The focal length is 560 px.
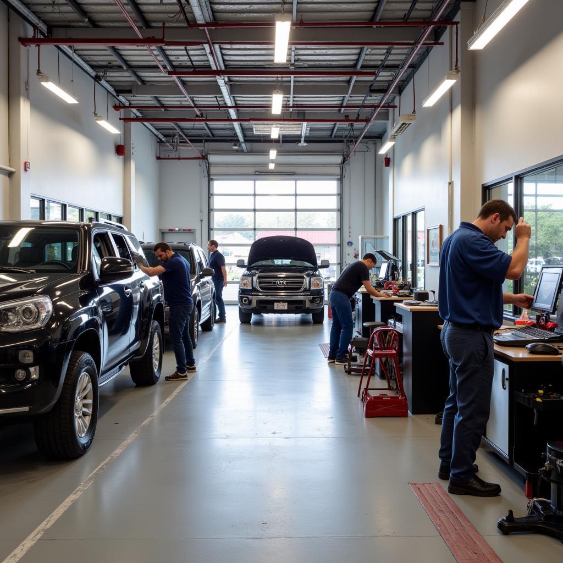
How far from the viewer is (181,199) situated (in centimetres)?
2009

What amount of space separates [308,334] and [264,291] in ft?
5.25

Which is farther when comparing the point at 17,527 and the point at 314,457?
the point at 314,457

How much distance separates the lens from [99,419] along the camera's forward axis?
17.1ft

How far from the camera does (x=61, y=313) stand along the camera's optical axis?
12.3 ft

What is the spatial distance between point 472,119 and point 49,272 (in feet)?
24.8

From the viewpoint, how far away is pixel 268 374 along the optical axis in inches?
289

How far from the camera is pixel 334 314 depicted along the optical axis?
26.2ft

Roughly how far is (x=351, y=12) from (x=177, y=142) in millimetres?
10223

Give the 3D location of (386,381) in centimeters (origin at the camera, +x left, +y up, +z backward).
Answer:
(-127, -121, -671)

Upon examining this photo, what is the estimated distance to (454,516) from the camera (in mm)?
3195

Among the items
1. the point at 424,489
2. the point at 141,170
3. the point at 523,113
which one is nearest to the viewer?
the point at 424,489

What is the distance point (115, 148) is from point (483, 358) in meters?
13.8

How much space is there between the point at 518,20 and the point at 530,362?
574 cm

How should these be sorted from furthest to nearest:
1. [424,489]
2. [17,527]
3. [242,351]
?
[242,351] → [424,489] → [17,527]

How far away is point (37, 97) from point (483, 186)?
815 centimetres

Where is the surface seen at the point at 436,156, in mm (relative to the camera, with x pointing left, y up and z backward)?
(-3071, 2473, -11016)

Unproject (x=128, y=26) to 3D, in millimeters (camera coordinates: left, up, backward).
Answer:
(2843, 4741, -10344)

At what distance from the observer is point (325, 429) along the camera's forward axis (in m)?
4.92

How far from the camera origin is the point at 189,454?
13.9 ft

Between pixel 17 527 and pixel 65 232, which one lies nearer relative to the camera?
pixel 17 527

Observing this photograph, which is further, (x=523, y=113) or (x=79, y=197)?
(x=79, y=197)

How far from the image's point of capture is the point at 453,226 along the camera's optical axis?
9.91 meters
